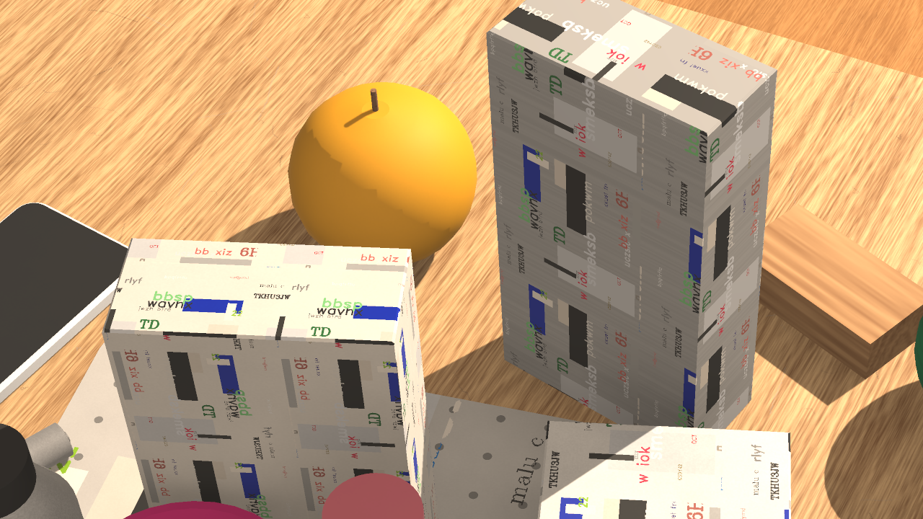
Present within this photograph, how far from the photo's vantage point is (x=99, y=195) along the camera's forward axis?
87.2cm

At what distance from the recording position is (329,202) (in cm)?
78.8

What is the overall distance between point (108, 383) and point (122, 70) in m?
0.196

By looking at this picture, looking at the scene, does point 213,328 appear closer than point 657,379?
Yes

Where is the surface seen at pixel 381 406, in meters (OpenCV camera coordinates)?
(-0.024, 0.045, 0.604)

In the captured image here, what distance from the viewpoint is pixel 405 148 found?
78.4cm

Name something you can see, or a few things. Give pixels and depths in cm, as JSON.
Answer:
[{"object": "block", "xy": [837, 292], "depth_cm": 78.0}]

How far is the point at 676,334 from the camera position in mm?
705

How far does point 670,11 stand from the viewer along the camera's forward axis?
94.1 centimetres

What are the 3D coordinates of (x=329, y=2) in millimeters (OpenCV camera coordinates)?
(-64, -124, 960)

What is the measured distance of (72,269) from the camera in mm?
829

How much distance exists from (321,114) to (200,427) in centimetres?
21.4

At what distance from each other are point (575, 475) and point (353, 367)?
5.42 inches

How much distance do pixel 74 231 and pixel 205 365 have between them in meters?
0.265

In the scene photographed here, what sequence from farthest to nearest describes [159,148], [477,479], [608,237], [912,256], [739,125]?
[159,148], [912,256], [477,479], [608,237], [739,125]

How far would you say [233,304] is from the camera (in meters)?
0.598

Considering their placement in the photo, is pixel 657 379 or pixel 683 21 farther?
pixel 683 21

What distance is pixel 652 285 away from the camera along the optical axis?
2.284 feet
